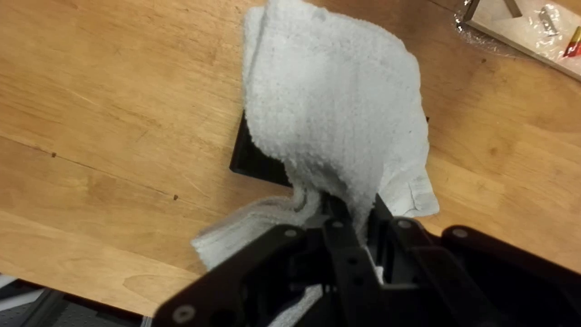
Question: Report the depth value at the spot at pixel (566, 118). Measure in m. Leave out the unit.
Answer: 0.399

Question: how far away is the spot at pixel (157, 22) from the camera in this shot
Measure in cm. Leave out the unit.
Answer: 34.4

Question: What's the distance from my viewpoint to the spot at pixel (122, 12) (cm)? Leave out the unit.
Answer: 34.0

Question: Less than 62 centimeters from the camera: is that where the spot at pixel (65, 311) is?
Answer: No

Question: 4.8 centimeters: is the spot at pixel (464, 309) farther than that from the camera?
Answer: Yes

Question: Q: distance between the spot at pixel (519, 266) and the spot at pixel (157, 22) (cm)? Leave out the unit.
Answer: 36.6

